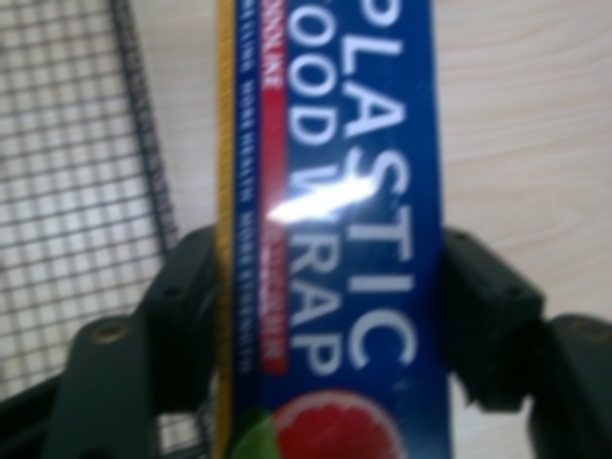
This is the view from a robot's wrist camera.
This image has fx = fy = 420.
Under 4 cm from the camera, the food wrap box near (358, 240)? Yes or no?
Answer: no
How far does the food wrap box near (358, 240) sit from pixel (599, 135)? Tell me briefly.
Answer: I get 30.9 cm.
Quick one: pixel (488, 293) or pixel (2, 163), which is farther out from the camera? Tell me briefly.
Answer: That's pixel (2, 163).
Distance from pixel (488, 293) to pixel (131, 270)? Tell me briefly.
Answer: Approximately 22.7 cm.
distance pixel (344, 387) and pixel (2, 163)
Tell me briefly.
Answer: 25.7 cm or so.
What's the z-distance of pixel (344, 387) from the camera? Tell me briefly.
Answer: Roughly 8.0 cm from the viewpoint.
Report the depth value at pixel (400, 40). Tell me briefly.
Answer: 9.6 cm, roughly.
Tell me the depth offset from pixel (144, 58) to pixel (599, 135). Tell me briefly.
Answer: Pixel (599, 135) is 5.4 cm farther back.
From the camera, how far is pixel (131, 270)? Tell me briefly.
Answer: I'd estimate 25.2 cm.
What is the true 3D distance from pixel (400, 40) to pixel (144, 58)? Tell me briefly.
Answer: Close to 21.2 cm.
